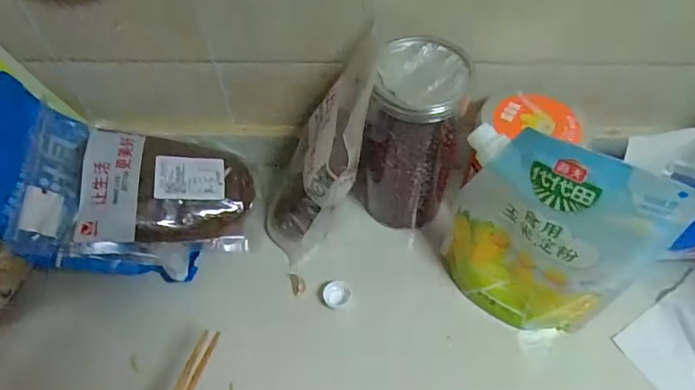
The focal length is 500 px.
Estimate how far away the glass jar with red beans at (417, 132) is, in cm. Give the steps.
Edges: (435, 37), (389, 227)
Real span: about 18.3 cm
Span in pixels = sqrt((435 - 389)^2 + (227 - 37)^2) = 195 px
Depth = focal length * real span / span in pixels = 500 * 18.3 / 195 = 46.9 cm
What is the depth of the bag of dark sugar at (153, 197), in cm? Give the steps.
Edges: (81, 177), (255, 198)
Real span: about 16.9 cm
Span in pixels = sqrt((255 - 81)^2 + (198 - 177)^2) = 175 px
Depth = focal length * real span / span in pixels = 500 * 16.9 / 175 = 48.3 cm
